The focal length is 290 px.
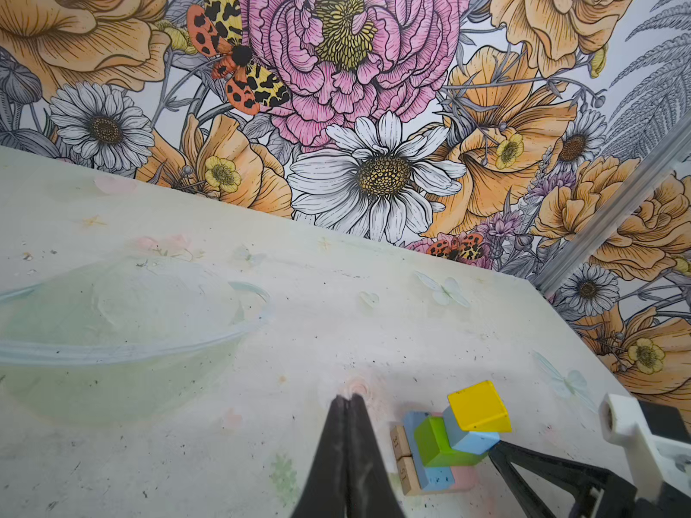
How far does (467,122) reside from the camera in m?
0.52

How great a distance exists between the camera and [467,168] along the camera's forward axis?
1.865 ft

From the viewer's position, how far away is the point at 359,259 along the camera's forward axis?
539 millimetres

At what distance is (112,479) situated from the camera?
0.692ft

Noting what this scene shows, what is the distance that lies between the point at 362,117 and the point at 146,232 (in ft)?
1.19

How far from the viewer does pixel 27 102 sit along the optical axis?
40.2cm

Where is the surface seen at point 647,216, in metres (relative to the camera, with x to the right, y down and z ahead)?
(0.670, -0.089, 0.636)

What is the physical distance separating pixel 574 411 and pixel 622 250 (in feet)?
1.43

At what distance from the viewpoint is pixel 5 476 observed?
19.4 cm

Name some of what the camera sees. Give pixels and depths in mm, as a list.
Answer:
- light blue brick [435,478]: 265 mm

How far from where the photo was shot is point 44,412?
0.22m

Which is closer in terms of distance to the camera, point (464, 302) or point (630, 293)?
point (464, 302)

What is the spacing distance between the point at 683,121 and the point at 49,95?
1.12 meters

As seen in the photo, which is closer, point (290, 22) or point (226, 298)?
point (226, 298)

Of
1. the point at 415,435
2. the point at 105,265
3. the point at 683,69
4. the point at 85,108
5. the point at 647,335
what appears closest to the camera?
the point at 415,435

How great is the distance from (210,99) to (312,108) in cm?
15.2

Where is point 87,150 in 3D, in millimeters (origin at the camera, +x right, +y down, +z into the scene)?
(-398, -157, 449)

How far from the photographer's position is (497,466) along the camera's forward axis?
9.63 inches
